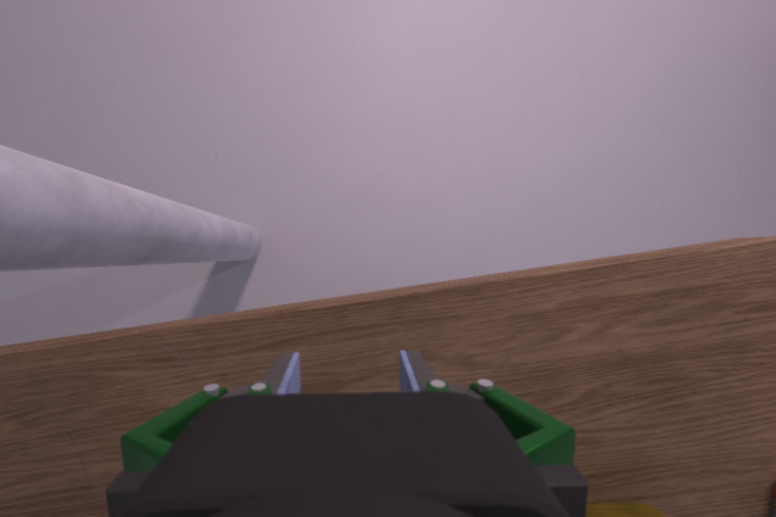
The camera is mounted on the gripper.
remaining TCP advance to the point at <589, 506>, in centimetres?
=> 6.1
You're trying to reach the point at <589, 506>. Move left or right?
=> right
